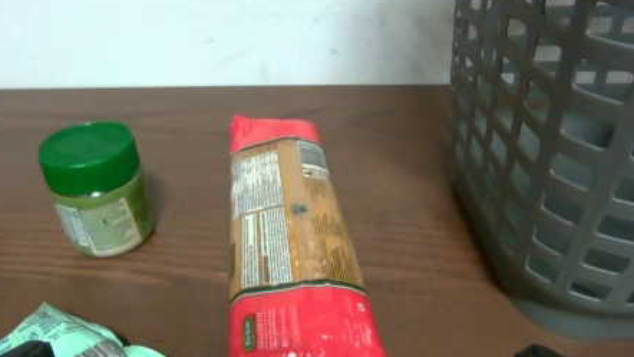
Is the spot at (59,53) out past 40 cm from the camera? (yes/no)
Yes.

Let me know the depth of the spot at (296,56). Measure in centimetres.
The depth is 60.0 cm.

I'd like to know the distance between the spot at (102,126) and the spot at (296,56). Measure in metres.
Roughly 0.313 m.

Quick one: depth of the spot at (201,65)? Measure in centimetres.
About 60.2 cm from the camera.

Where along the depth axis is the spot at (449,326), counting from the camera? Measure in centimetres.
Roughly 29.6 cm from the viewpoint.

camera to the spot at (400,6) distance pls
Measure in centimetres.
The depth is 57.0 cm.

